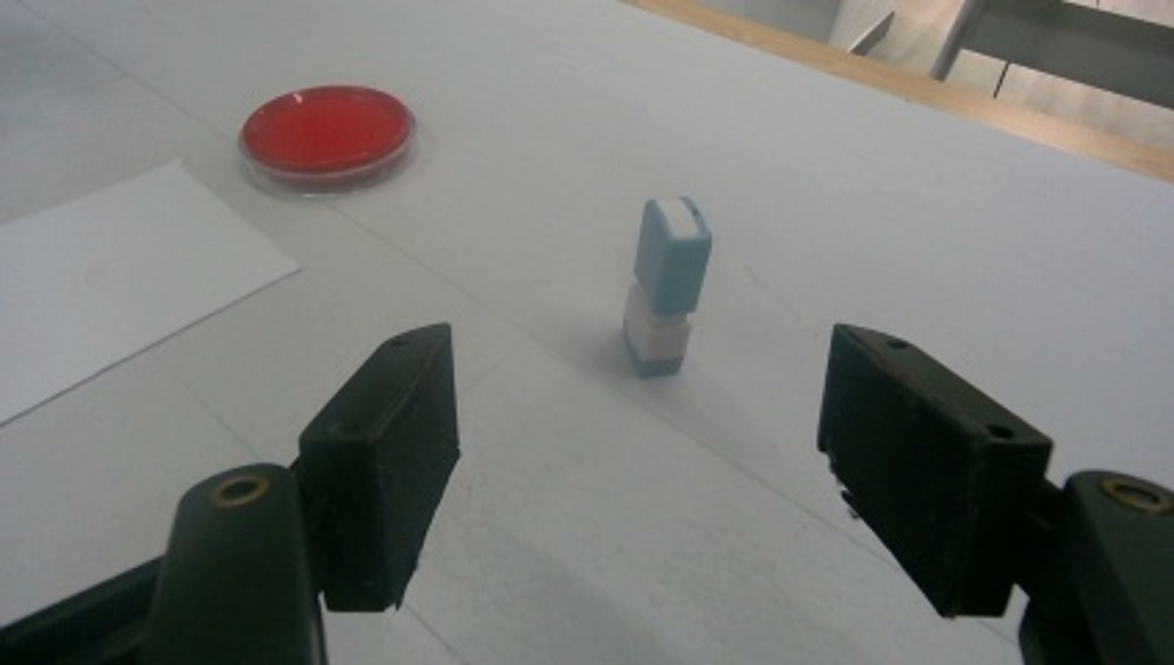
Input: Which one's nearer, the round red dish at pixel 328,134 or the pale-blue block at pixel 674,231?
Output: pale-blue block
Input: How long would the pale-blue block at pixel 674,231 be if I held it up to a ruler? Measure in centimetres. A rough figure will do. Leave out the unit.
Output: 3
